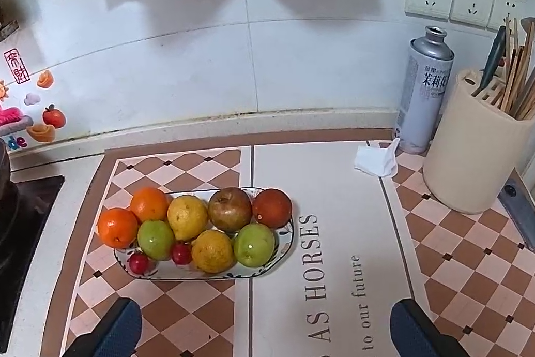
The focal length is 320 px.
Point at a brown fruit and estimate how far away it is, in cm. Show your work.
Pixel: (230, 209)
Opposite edges: (230, 187), (230, 232)
Size in the image = 232 - 187 = 45 px
Actual size ≈ 6.5 cm
Depth = focal length * actual size / size in the image = 320 * 6.5 / 45 = 46.2 cm
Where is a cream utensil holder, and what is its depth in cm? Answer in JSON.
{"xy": [477, 146], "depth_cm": 38.0}
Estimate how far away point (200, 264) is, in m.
0.41
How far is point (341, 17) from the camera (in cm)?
44.2
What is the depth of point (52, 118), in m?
0.57
